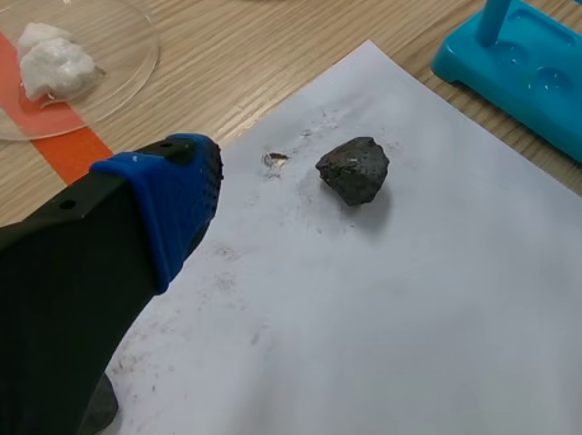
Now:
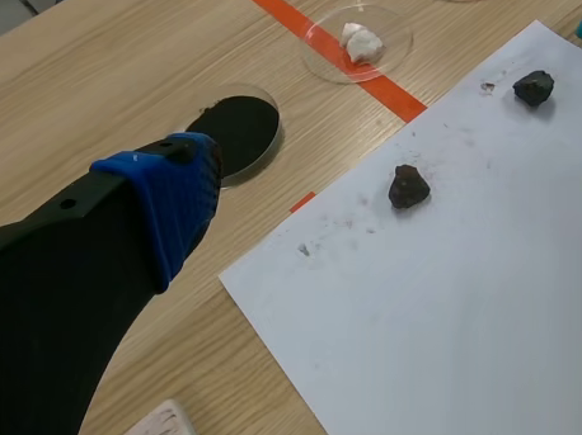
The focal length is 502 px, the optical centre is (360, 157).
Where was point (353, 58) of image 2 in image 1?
[31, 93]
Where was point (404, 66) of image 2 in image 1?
[133, 110]
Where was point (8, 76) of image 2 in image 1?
out of view
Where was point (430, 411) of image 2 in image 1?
out of view
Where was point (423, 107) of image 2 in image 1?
hidden
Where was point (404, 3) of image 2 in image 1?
out of view
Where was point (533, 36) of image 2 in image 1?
[362, 68]
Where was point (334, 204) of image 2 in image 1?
out of view
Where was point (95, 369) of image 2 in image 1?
on the gripper
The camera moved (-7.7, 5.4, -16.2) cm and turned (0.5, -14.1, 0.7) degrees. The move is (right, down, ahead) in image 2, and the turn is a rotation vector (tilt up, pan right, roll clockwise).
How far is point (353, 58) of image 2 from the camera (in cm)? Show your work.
In image 1: (31, 93)
Lens distortion: small
Without the rotation = (31, 93) rotated by (-0.5, 14.1, -0.7) degrees = (185, 107)
Shift in x = 185 − 353 = -168 px
Pixels from centre = 185 − 360 = -175 px
Depth = (focal length × move right − pixels from centre × move ahead) / shift = (502 × (-7.7) − (-175) × (-16.2)) / (-168) = (-3865.4 − 2835) / (-168) = -6700.4 / (-168) = 39.9 cm
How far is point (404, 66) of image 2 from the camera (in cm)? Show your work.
In image 1: (133, 110)
Lens distortion: small
Without the rotation = (133, 110) rotated by (-0.5, 14.1, -0.7) degrees = (269, 120)
Shift in x = 269 − 404 = -135 px
Pixels from centre = 269 − 360 = -91 px
Depth = (focal length × move right − pixels from centre × move ahead) / shift = (502 × (-7.7) − (-91) × (-16.2)) / (-135) = (-3865.4 − 1474.2) / (-135) = -5339.6 / (-135) = 39.6 cm
